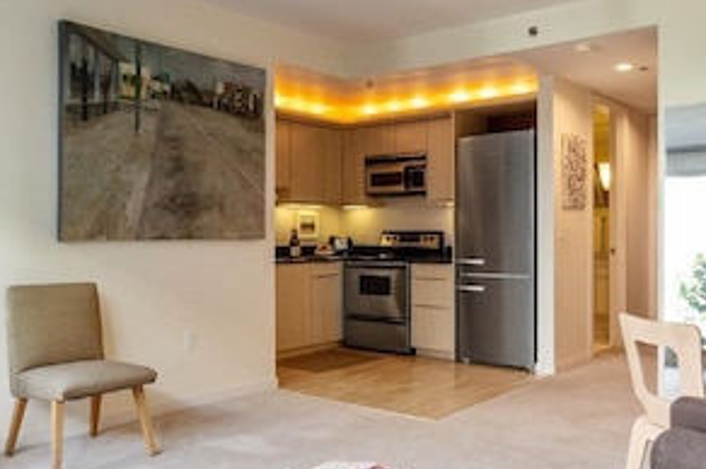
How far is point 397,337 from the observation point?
663cm

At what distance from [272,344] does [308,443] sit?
4.92 ft

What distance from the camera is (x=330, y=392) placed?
4961 millimetres

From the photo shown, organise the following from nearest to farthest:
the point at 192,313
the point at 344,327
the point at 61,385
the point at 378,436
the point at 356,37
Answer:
1. the point at 61,385
2. the point at 378,436
3. the point at 192,313
4. the point at 356,37
5. the point at 344,327

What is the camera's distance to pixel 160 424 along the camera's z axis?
4.10 meters

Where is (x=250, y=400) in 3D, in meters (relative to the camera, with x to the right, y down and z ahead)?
(-0.69, 1.12, 4.72)

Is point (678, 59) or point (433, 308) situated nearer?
point (678, 59)

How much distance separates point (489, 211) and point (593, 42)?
1.79 m

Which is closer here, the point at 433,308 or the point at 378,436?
the point at 378,436

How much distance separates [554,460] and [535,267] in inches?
102

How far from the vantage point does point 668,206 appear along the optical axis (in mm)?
4266

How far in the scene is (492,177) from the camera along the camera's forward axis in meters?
6.07

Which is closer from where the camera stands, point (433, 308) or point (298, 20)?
point (298, 20)

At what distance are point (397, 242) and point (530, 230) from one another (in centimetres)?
174

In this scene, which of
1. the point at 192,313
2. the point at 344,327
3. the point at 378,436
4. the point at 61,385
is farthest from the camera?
the point at 344,327

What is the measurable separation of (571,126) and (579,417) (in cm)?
263

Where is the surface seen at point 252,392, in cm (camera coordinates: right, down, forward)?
(-70, 110, 488)

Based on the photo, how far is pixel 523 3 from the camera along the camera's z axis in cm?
470

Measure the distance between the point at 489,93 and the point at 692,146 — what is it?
2349mm

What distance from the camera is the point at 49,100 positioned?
3.88 metres

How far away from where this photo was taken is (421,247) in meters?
7.03

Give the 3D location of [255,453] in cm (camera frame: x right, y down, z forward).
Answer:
(-49, 111, 355)

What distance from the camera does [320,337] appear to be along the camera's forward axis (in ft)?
22.3
